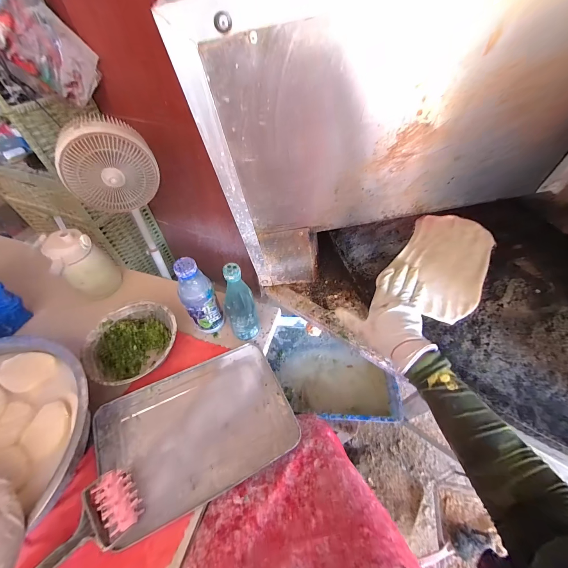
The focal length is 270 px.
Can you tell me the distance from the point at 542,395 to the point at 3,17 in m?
1.46

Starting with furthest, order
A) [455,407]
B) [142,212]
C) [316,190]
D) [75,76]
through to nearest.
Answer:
[142,212] → [75,76] → [316,190] → [455,407]

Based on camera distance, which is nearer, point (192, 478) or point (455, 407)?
point (455, 407)

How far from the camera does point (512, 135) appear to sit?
1.195ft

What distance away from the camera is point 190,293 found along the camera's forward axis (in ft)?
1.70

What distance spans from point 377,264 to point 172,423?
501 millimetres

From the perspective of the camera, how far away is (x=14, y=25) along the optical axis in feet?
2.39

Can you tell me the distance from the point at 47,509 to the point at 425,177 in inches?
30.37

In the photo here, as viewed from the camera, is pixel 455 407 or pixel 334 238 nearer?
pixel 455 407

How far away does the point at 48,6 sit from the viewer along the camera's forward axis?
0.76 metres

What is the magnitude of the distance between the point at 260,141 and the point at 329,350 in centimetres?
73.3

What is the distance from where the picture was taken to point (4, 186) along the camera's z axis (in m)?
1.15

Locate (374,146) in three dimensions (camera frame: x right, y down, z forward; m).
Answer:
(0.113, -0.171, 0.333)

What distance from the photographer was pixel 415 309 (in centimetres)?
43.8

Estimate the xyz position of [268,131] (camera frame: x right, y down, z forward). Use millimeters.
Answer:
(-17, -174, 305)

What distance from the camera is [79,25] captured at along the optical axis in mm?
798

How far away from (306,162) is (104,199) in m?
0.75

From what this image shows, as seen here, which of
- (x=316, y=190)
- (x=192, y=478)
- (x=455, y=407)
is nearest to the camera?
(x=455, y=407)

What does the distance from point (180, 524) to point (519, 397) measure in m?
0.56

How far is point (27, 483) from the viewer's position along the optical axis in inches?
15.68

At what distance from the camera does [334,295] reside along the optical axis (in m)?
0.58

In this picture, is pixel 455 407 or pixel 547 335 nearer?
pixel 455 407

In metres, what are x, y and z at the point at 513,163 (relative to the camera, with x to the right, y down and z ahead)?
(0.339, -0.178, 0.396)
